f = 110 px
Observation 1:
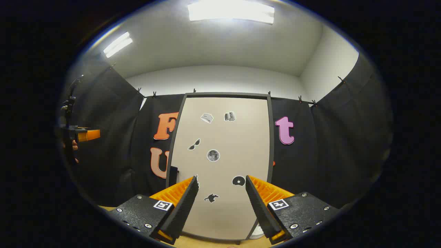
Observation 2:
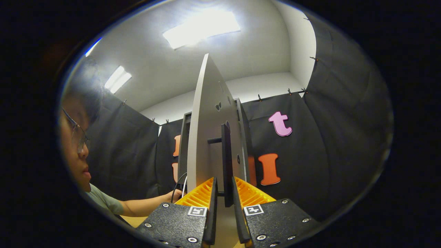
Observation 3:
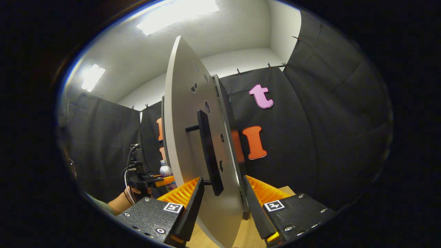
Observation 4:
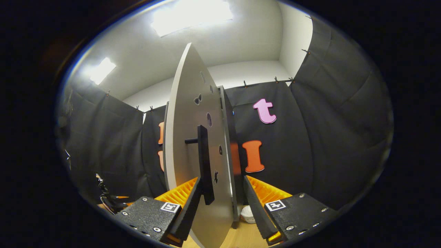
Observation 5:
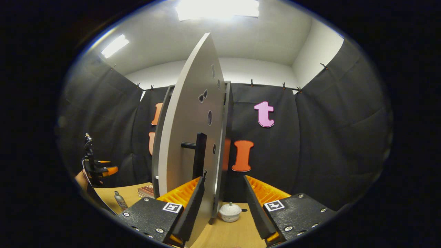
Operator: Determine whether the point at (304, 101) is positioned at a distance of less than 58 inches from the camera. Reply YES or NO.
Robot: YES.
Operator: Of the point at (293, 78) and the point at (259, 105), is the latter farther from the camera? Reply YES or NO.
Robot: NO.
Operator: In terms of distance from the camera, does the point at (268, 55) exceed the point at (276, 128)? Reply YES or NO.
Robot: YES.
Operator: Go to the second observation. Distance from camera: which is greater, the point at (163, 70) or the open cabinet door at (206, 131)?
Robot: The point at (163, 70).
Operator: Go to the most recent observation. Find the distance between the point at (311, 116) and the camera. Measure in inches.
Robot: Approx. 28.7 inches.
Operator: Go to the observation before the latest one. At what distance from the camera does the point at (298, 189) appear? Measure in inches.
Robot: Approx. 24.2 inches.
